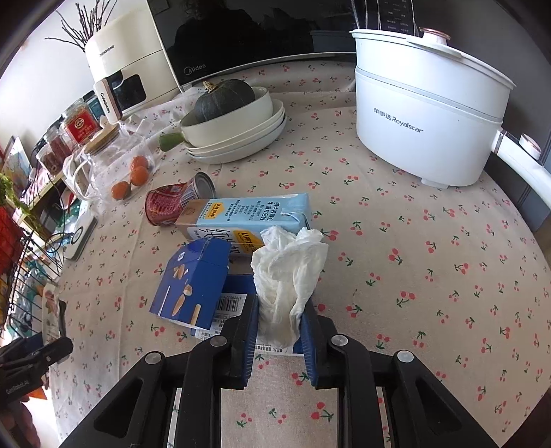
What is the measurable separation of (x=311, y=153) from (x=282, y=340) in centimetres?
25.6

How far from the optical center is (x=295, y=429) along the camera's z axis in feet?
0.327

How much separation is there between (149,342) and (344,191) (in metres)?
0.264

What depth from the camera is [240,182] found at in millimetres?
281

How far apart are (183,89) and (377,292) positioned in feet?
1.471

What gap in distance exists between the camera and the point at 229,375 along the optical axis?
60mm

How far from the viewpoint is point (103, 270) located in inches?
9.21

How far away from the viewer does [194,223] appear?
178mm

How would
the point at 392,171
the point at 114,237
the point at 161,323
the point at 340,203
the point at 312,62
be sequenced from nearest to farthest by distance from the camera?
the point at 161,323 → the point at 340,203 → the point at 392,171 → the point at 114,237 → the point at 312,62

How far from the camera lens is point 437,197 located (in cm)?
21.1

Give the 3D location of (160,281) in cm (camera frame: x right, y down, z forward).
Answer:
(-12.6, 5.9, 20.7)

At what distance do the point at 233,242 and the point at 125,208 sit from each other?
0.270 m

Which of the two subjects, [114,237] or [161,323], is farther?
[114,237]

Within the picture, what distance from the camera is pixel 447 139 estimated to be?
16.7 centimetres

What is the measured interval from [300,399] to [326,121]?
0.399m

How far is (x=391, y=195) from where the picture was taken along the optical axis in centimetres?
22.2

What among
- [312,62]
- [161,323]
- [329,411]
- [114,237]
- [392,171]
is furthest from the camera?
[312,62]

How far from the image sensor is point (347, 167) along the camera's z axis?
0.858 ft

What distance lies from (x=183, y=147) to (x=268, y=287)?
385mm

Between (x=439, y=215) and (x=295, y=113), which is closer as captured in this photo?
(x=439, y=215)

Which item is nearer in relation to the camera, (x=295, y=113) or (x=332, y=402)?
(x=332, y=402)

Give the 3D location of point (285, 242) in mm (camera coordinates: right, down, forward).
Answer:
(6, 10, 121)

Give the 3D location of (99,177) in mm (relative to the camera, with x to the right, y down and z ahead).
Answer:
(-447, -131, 410)
